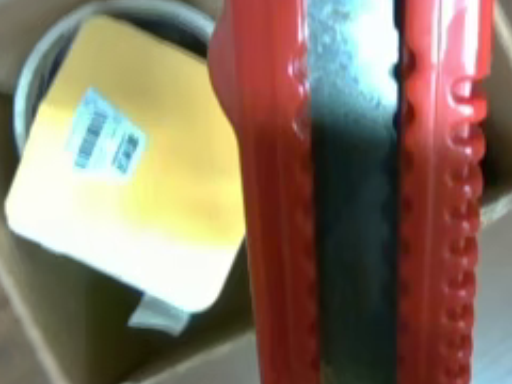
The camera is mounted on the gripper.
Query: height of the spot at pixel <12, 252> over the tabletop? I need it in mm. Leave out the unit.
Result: 96
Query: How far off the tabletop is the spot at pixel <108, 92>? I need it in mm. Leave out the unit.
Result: 103
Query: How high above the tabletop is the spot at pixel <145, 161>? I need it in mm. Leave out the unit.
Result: 104
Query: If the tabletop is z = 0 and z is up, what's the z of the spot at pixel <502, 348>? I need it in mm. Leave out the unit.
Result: 0
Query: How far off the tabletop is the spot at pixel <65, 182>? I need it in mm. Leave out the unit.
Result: 105
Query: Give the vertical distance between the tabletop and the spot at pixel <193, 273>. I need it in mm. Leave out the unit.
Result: 107
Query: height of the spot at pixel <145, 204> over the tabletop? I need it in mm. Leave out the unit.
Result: 105
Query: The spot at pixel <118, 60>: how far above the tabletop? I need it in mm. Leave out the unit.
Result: 101
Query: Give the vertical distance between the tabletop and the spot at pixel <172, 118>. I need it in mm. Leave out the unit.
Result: 102
